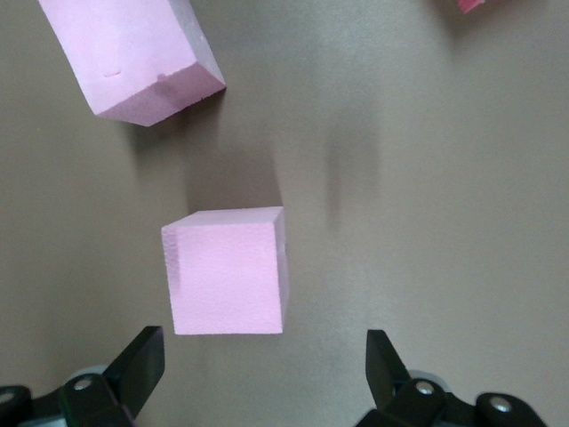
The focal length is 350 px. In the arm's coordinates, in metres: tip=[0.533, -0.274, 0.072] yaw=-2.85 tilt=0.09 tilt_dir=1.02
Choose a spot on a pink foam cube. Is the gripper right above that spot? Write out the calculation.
Pink foam cube: pixel (227, 271)
Where the gripper would land: (269, 331)
Error right in the picture ≈ -0.022 m
Error up in the picture ≈ 0.032 m
Picture right, in the arm's axes = (cos(yaw), sin(yaw)) = (cos(-2.85), sin(-2.85)) = (-0.958, -0.287)
Picture up, in the arm's axes = (-sin(yaw), cos(yaw)) = (0.287, -0.958)
Move = error right * picture right + error up * picture up = -0.022 * (-0.958, -0.287) + 0.032 * (0.287, -0.958) = (0.030, -0.024) m
Goal = tip + move = (0.533, -0.274) + (0.030, -0.024) = (0.563, -0.298) m
Length of the move = sqrt(0.030^2 + (-0.024)^2) = 0.038 m
Lined up (within 0.02 m)? 0.038 >= 0.02, so no
